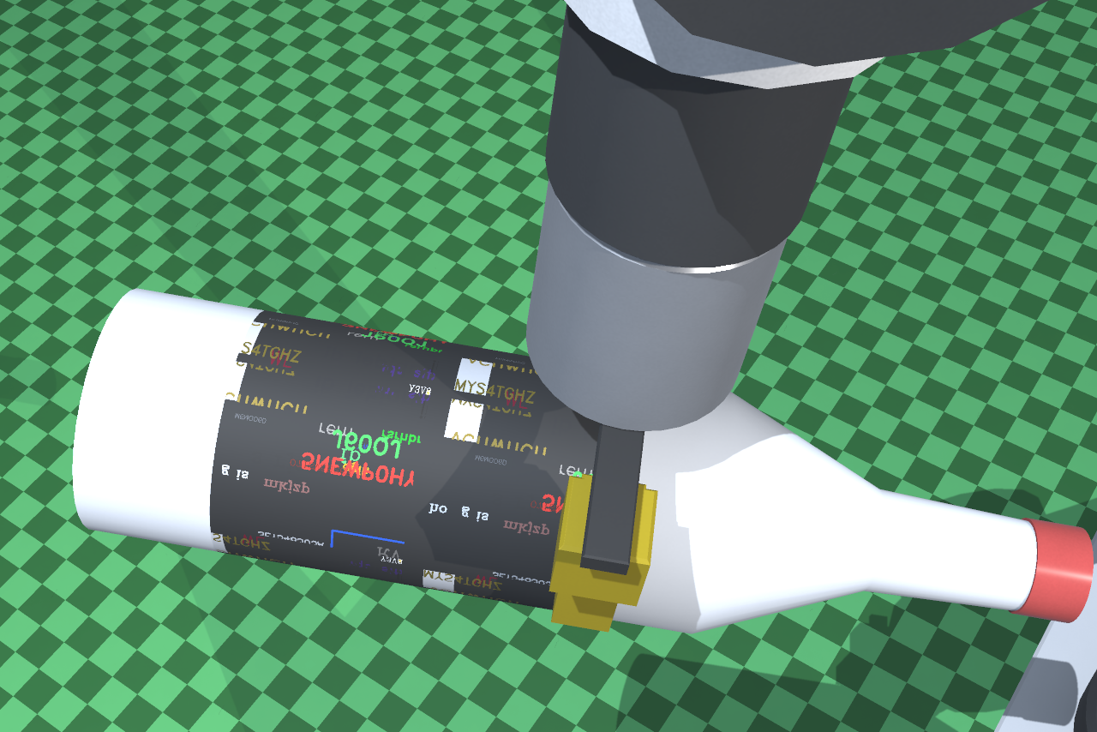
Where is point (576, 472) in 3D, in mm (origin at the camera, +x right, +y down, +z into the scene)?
(8, 30, 397)

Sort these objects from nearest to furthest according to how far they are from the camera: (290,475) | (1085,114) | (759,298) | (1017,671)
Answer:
(759,298) < (290,475) < (1017,671) < (1085,114)

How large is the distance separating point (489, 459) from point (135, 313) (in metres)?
0.114

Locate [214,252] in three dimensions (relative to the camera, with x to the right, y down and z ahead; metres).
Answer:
(-0.515, -0.175, 2.154)

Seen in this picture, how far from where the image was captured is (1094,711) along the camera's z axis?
0.715m

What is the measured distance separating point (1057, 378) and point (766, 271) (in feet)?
5.660

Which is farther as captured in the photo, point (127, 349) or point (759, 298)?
point (127, 349)

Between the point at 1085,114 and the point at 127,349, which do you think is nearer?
the point at 127,349

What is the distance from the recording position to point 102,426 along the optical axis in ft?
1.299

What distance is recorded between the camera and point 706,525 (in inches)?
15.60

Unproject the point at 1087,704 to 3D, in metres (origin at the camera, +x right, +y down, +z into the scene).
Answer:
(0.278, 0.174, 0.720)

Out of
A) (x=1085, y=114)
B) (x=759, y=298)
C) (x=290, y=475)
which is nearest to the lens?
(x=759, y=298)

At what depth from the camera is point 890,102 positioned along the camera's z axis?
2.275 metres

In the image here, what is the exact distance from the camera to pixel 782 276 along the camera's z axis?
2061 mm

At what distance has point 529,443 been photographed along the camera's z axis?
1.308ft

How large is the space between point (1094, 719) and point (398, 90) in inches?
72.77

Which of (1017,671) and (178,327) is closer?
(178,327)

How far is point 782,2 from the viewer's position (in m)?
0.214

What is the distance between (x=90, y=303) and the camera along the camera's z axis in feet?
6.901

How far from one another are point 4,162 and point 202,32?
42.2 cm

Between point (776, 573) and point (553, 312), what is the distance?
11.9 centimetres

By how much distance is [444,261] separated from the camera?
6.945ft

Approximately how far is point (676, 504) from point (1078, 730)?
17.15 inches
